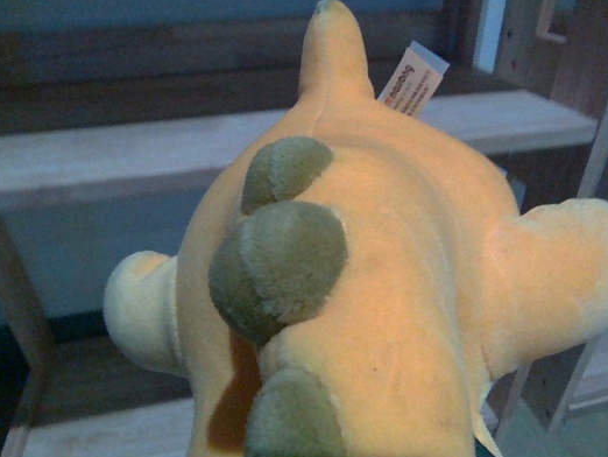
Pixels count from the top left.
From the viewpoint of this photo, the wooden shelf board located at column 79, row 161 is 15 inches away.
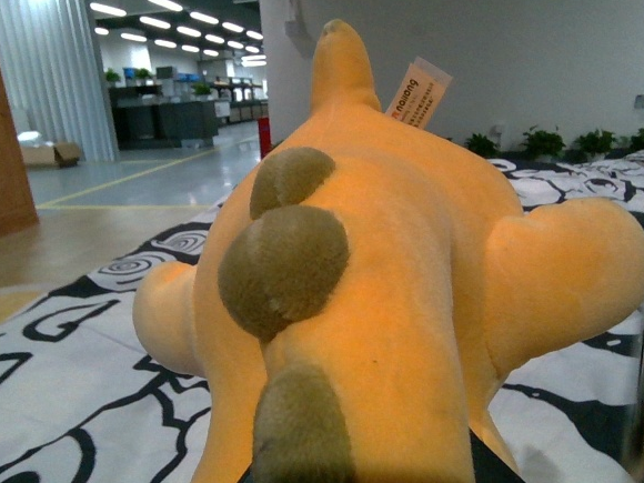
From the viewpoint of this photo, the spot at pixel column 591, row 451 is 11 inches away.
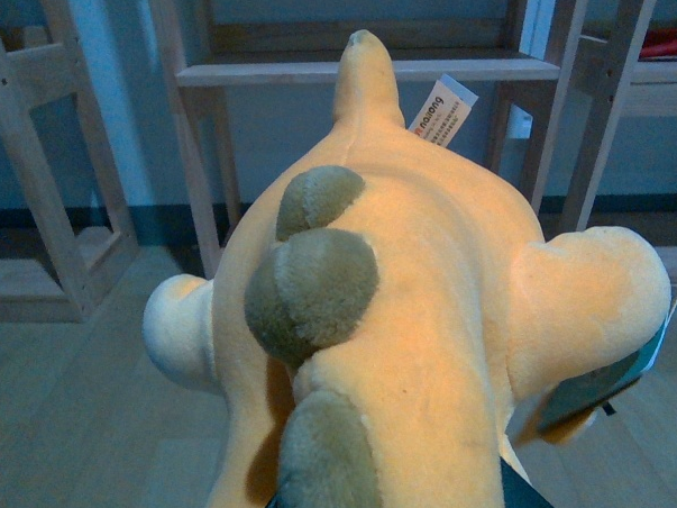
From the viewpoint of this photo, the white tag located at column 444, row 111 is 8 inches away.
